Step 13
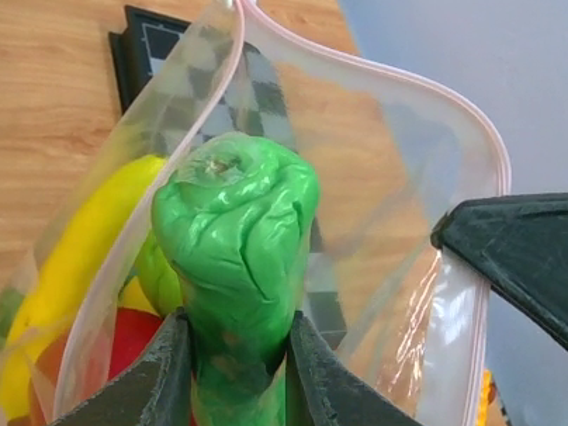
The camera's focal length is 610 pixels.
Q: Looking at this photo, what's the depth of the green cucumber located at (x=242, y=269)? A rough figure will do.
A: 104 mm
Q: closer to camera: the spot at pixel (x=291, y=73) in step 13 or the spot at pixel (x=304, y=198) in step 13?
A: the spot at pixel (x=304, y=198) in step 13
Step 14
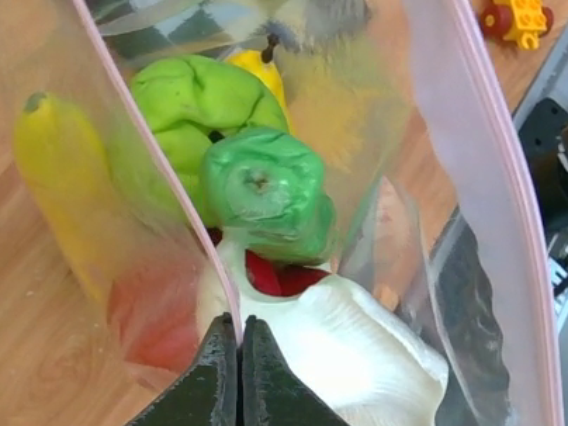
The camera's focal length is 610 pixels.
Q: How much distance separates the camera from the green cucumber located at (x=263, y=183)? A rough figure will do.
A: 169 mm
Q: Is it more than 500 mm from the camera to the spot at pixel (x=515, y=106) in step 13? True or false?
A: true
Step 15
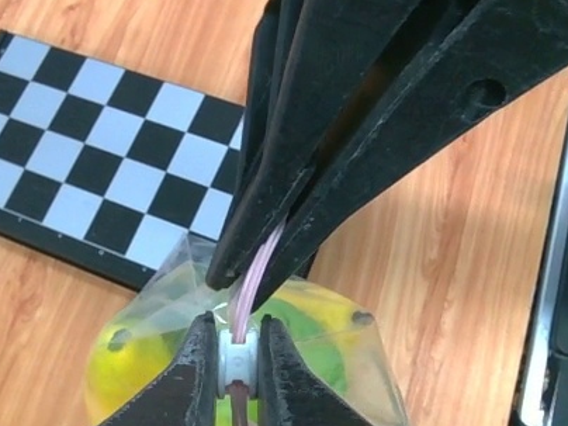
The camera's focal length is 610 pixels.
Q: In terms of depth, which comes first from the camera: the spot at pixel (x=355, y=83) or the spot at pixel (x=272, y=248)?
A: the spot at pixel (x=355, y=83)
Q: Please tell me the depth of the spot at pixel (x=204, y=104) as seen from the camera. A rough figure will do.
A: 473 mm
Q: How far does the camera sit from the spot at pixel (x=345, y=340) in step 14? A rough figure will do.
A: 173 mm
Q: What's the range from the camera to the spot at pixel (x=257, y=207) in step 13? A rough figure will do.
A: 104 mm
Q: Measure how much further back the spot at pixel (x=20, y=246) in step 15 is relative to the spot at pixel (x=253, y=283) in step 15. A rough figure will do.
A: 331 mm
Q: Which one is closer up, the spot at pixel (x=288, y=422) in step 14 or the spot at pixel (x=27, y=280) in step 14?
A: the spot at pixel (x=288, y=422) in step 14
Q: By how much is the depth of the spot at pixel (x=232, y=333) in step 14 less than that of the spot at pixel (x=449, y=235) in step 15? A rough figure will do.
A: 336 mm
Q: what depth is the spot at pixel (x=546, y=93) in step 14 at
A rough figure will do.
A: 579 mm
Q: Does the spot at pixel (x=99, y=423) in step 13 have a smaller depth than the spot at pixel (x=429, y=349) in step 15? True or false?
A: true
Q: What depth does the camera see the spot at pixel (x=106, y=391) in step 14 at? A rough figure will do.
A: 368 mm
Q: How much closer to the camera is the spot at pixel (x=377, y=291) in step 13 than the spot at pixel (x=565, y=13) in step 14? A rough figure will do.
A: 435 mm
